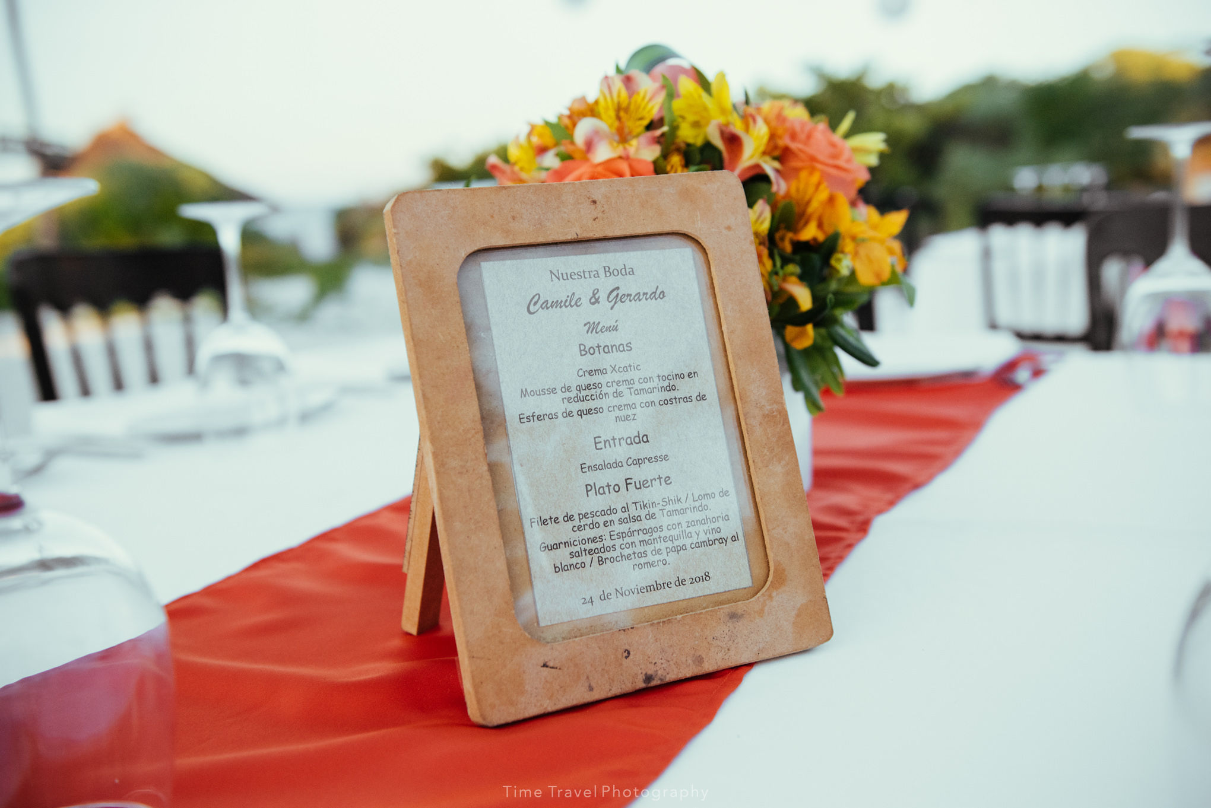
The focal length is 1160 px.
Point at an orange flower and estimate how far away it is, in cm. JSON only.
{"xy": [599, 169], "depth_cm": 66.7}
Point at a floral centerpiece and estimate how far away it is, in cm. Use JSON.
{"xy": [774, 179], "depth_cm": 71.0}
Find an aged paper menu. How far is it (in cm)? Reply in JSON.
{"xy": [615, 432], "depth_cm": 59.1}
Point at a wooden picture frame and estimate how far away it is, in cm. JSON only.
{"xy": [487, 501], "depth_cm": 54.9}
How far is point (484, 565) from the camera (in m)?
0.540
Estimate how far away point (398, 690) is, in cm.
57.4
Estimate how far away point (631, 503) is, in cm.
58.4
